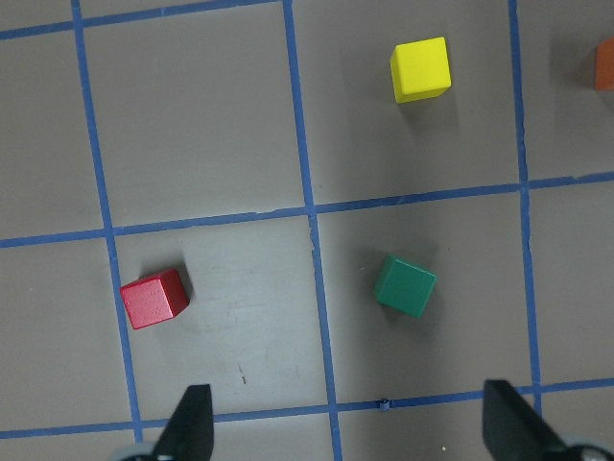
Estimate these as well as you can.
Question: Should someone who says the green block seen at (x=404, y=287) appears right of the gripper in the wrist camera view be corrected?
Answer: no

Question: Which sits closer to the frame's right border: the red block seen at (x=154, y=300) or the yellow block seen at (x=418, y=62)?
Answer: the yellow block

Question: Wiping the photo from its left edge toward its right edge, which gets reached sooner, the red block seen at (x=154, y=300) or the yellow block seen at (x=418, y=62)?
Answer: the red block

